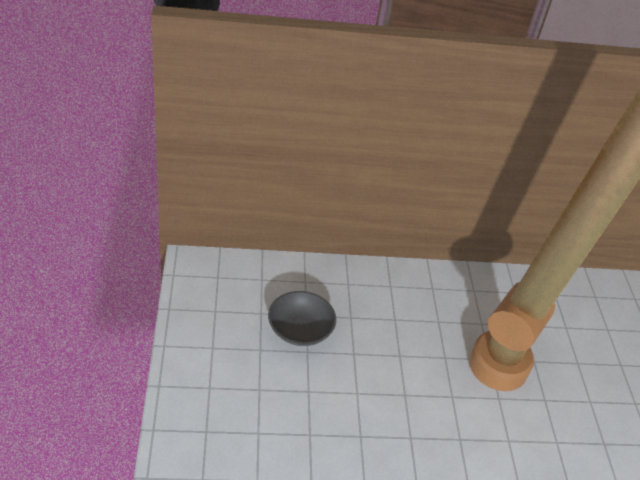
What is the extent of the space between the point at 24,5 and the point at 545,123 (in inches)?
108.22

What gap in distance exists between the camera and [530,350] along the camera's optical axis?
3.264 feet

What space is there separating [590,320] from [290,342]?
16.83 inches

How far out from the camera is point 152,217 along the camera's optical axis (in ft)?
7.844

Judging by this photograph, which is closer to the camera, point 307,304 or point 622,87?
point 622,87

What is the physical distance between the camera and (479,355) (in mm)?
981

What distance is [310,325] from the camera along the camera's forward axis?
1022 mm

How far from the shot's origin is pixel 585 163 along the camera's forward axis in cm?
102.3

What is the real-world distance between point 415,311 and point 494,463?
0.234 meters

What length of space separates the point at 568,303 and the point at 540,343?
3.71 inches

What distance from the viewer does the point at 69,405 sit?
1902 millimetres

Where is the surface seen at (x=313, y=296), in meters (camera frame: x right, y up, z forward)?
(-0.009, -0.074, 1.034)

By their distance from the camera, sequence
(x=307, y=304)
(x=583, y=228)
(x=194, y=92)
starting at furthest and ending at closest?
(x=307, y=304) > (x=194, y=92) > (x=583, y=228)

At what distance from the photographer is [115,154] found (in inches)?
101.49

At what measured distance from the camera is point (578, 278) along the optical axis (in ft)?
3.766

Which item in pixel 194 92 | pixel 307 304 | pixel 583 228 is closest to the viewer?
pixel 583 228

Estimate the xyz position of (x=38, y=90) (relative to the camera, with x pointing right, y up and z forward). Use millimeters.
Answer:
(-991, 526, 2774)

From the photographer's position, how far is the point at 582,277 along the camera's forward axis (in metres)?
1.150

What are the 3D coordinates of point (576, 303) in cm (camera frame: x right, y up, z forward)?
(36.2, -9.0, 111.2)

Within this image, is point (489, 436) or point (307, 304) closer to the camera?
point (489, 436)

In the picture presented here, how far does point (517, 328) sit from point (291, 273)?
0.326m

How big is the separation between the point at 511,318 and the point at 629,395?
0.228 metres
